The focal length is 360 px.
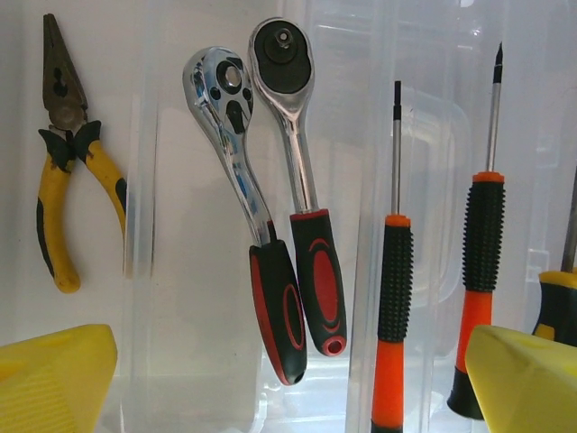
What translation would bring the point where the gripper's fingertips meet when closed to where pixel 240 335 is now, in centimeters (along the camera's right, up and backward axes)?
(-3.3, -4.6, -14.4)

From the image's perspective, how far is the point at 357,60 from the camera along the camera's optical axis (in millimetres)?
241

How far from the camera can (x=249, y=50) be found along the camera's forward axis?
0.488ft

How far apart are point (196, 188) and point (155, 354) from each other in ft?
0.366

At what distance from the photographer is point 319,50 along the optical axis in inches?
9.32

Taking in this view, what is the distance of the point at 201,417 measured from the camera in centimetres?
23.8

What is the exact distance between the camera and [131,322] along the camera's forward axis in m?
0.225

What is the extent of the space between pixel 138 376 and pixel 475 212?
0.219m

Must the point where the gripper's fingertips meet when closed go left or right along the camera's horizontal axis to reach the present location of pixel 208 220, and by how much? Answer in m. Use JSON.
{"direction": "left", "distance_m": 0.052}

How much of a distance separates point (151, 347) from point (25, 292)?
82 millimetres

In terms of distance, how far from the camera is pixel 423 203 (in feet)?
0.835

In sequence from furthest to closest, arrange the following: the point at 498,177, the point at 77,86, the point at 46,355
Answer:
the point at 77,86 → the point at 498,177 → the point at 46,355

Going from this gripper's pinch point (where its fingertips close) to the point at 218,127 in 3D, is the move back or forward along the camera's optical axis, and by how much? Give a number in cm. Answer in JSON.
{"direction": "forward", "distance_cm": 5.0}

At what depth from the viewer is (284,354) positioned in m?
0.153

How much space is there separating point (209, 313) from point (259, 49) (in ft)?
0.537

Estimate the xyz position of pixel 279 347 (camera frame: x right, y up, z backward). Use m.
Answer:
(-0.003, -0.056, -0.152)

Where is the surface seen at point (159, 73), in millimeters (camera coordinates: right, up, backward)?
(-80, 89, -220)

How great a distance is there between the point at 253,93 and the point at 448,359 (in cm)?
24.1

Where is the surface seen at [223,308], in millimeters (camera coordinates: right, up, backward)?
(-42, -61, -235)

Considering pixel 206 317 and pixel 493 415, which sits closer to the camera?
pixel 493 415

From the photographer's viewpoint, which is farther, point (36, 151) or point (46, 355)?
point (36, 151)

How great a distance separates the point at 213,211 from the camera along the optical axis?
0.230 meters

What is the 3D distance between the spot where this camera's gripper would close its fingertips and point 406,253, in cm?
5.8

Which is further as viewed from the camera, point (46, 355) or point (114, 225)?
point (114, 225)

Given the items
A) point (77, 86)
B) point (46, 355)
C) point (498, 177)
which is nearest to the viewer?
point (46, 355)

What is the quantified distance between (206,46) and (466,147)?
0.195 meters

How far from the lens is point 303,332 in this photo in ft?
0.520
